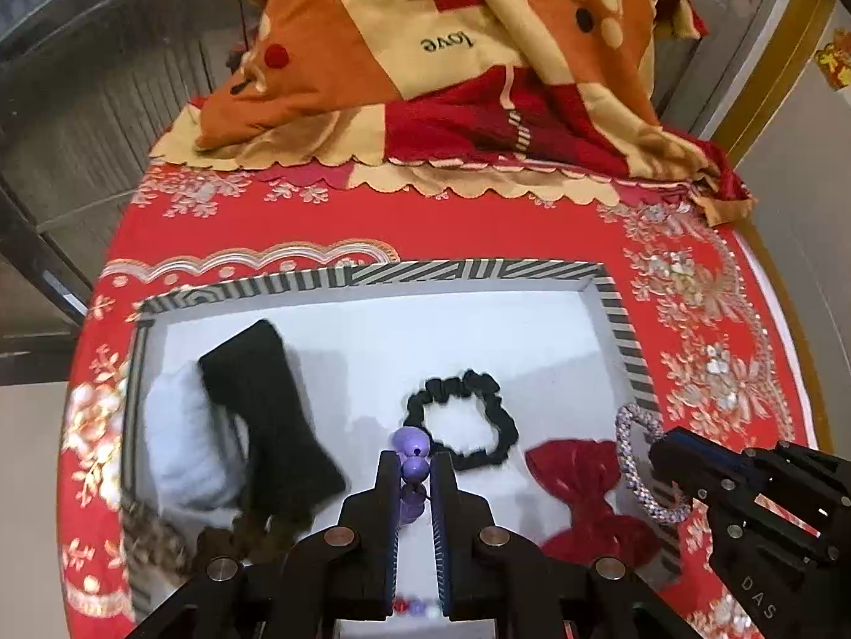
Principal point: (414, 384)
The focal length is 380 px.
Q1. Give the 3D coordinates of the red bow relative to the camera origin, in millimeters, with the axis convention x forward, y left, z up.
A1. (211, -100, -58)

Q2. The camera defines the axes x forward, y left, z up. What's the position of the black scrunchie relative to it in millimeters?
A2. (230, -40, -6)

